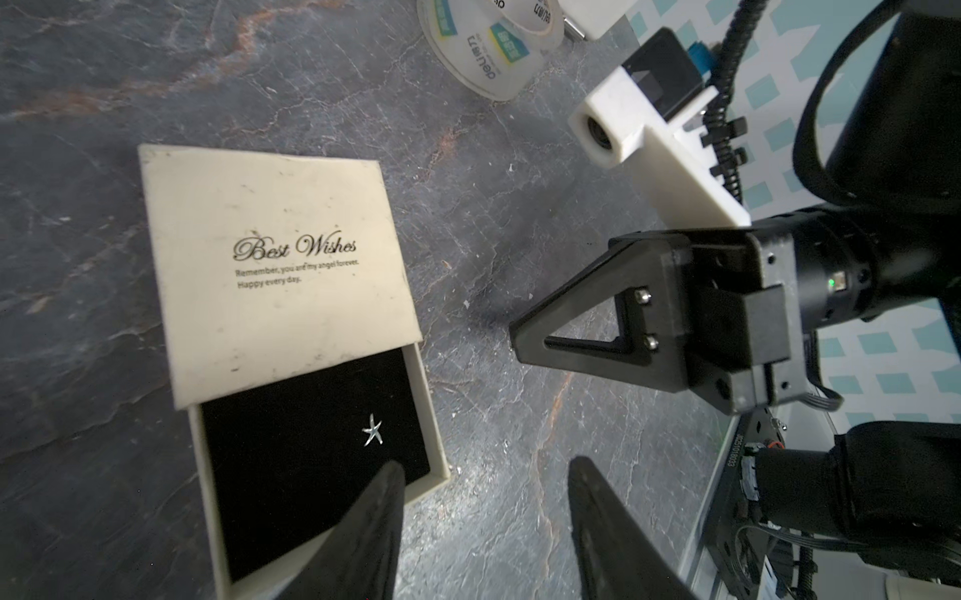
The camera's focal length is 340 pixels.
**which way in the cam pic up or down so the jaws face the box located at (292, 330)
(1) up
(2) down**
1

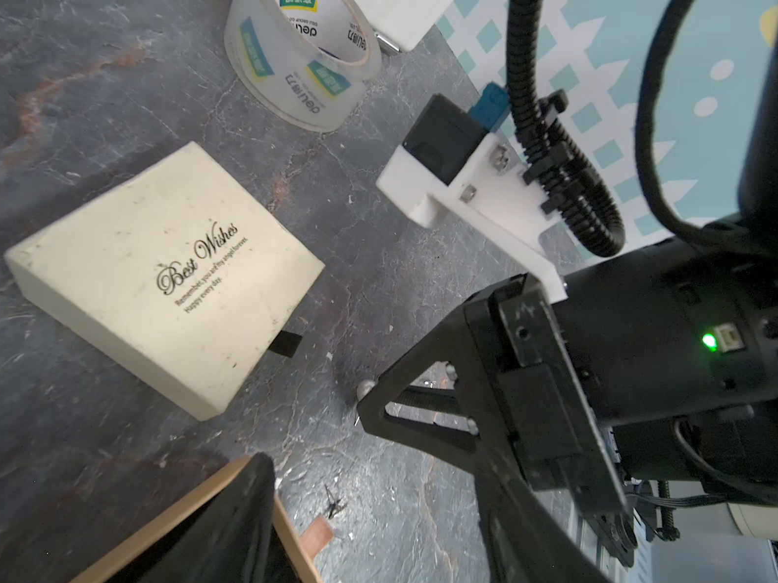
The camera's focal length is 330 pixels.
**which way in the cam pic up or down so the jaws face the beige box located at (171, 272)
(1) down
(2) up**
2

